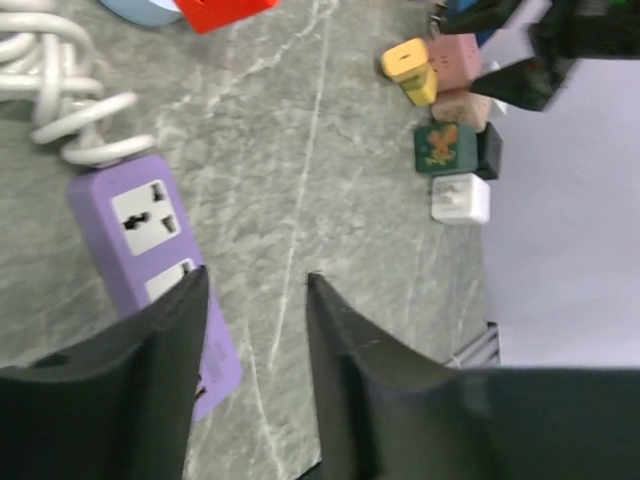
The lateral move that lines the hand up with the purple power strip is 7.3 centimetres left.
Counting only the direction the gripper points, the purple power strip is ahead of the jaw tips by 7.7 centimetres.
